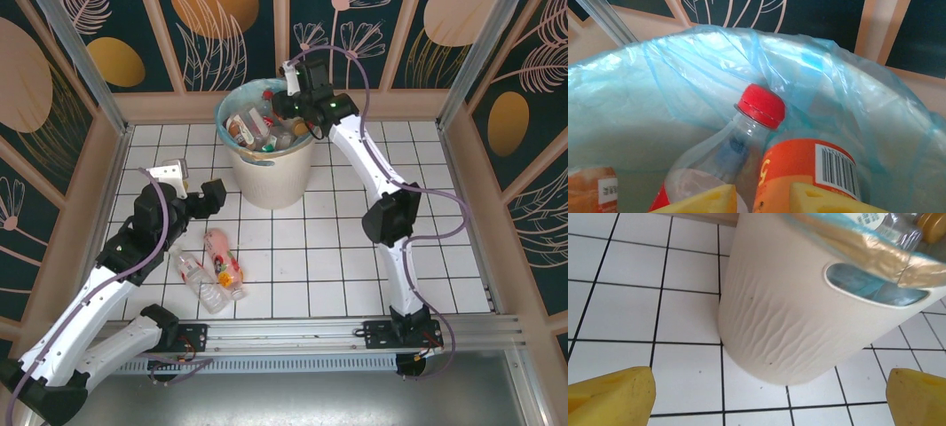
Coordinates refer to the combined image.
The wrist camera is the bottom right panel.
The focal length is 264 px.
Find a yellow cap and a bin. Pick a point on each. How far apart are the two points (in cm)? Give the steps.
Yellow cap: at (934, 223), depth ≈ 27.4 cm
Bin: at (782, 303), depth ≈ 26.2 cm
Gap in the image plane ≈ 18.2 cm
Depth gap = 27.4 − 26.2 = 1.2 cm
Straight-line distance = √(gap in the image plane² + depth gap²) = √(18.2² + 1.2²) = 18.2 cm
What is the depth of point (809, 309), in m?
0.247
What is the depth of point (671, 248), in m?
0.508
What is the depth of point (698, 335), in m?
0.414
